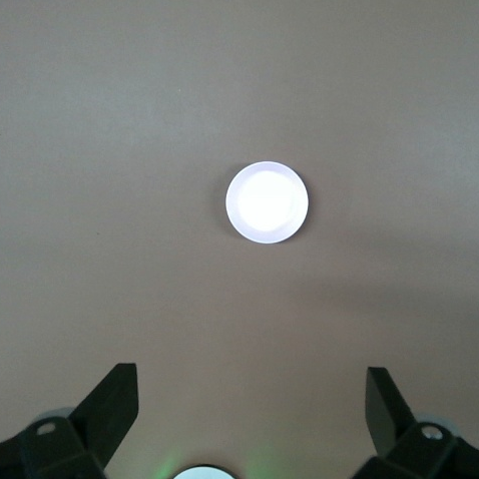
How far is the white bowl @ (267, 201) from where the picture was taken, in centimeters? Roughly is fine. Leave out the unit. 61
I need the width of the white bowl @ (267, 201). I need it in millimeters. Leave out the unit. 126
